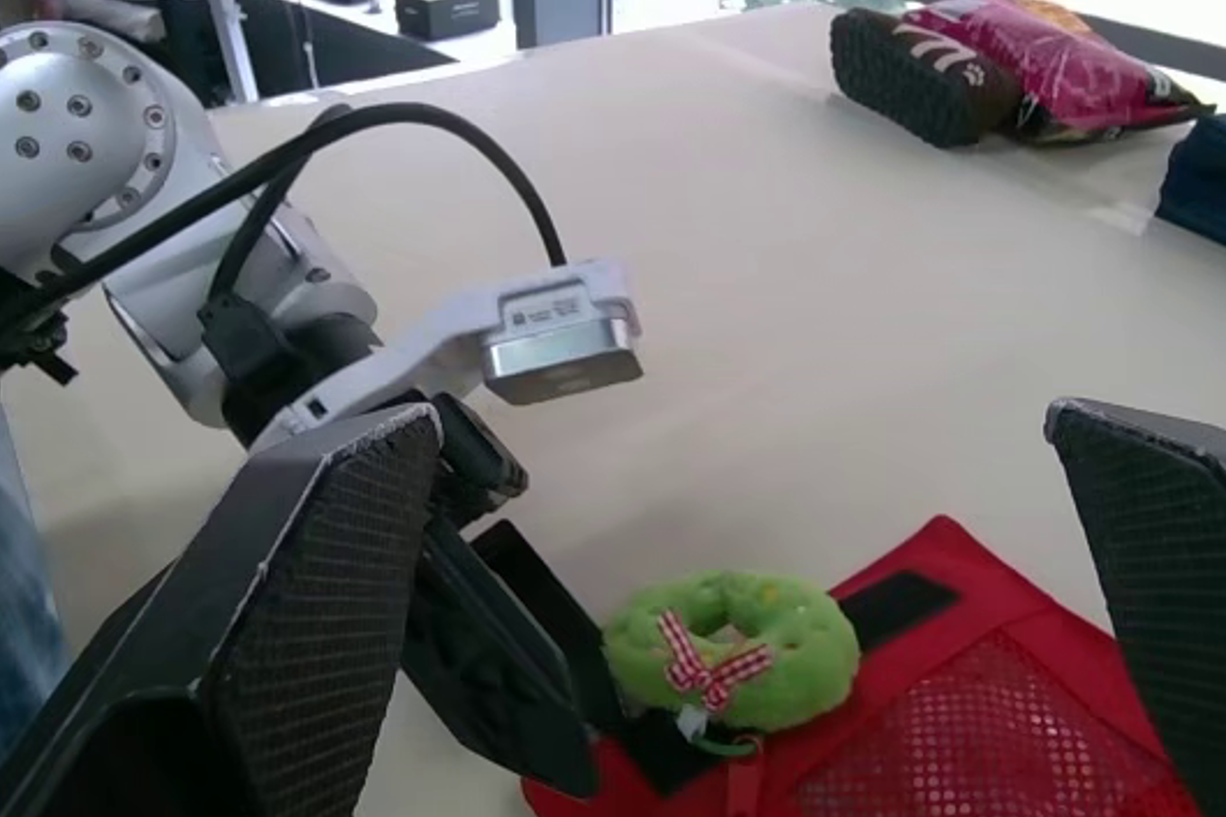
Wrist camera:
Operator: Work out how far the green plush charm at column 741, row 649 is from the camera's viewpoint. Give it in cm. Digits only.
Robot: 26.5
